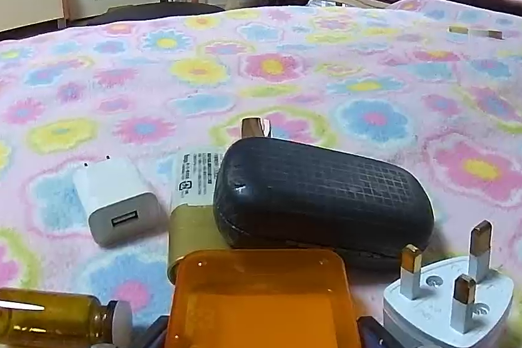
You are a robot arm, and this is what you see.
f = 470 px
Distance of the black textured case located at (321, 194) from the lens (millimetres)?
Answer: 163 millimetres
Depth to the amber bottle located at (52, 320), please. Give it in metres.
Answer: 0.144 metres
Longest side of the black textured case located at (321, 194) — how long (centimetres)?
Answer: 8.4 centimetres
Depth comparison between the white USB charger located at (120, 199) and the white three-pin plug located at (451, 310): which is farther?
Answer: The white USB charger
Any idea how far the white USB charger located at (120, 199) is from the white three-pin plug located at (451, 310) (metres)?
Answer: 0.141 metres
